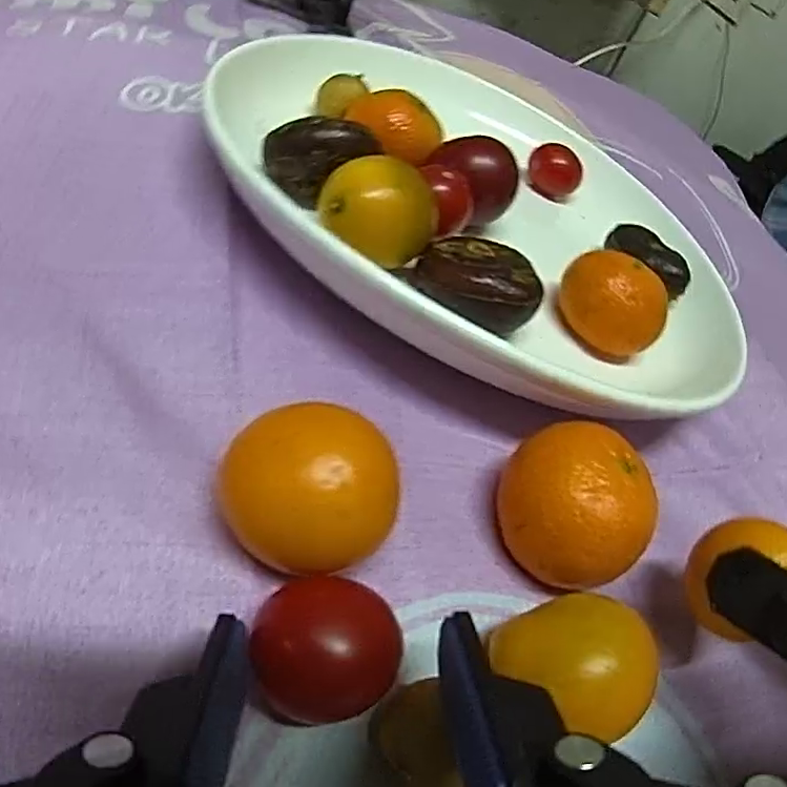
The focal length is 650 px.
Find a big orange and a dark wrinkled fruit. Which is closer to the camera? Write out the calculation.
Big orange: at (577, 494), depth ≈ 15.0 cm
Dark wrinkled fruit: at (472, 275), depth ≈ 19.2 cm
Comparison: 15.0 < 19.2
Answer: big orange
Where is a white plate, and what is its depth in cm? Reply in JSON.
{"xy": [262, 86], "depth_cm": 24.0}
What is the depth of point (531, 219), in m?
0.287
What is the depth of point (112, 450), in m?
0.146
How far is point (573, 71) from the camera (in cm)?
47.5
